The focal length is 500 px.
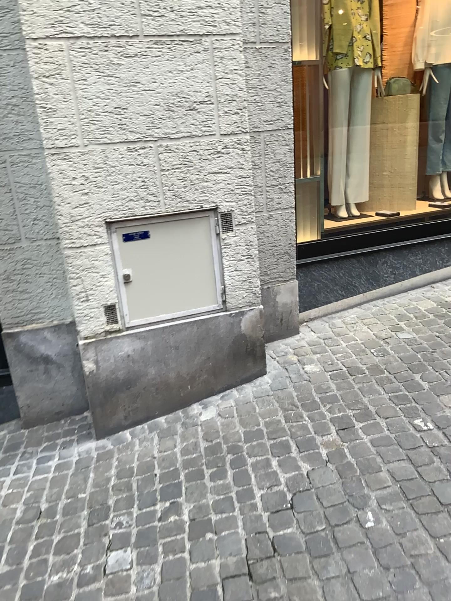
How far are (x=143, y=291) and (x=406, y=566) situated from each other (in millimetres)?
1584

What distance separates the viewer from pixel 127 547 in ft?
6.09

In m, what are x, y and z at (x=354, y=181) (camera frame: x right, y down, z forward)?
(0.99, -0.86, 3.81)

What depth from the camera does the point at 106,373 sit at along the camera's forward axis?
2.51 m

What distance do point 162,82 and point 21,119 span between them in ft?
2.27

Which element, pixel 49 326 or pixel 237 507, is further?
pixel 49 326

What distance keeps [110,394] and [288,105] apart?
1854mm

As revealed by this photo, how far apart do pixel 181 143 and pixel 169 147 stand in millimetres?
61

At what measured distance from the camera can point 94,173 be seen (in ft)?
7.41

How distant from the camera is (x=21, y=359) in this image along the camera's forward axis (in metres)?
2.76

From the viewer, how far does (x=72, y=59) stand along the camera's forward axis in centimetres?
214

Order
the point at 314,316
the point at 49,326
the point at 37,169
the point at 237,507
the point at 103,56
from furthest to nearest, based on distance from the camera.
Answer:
1. the point at 314,316
2. the point at 49,326
3. the point at 37,169
4. the point at 103,56
5. the point at 237,507

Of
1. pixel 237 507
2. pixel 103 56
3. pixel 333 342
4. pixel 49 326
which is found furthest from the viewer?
pixel 333 342

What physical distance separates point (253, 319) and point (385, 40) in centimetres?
292

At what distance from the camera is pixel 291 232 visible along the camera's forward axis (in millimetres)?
3018

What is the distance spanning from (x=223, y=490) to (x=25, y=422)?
1.37 m

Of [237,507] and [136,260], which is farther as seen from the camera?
[136,260]

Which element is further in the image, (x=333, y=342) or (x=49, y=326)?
(x=333, y=342)

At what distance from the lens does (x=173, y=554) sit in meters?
1.78

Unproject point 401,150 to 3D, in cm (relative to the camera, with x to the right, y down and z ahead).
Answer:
(137, -111, 388)

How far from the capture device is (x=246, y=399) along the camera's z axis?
2.62m

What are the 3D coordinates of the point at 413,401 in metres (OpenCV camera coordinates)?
(0.89, 0.51, 2.36)

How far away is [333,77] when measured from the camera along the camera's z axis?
3490 millimetres
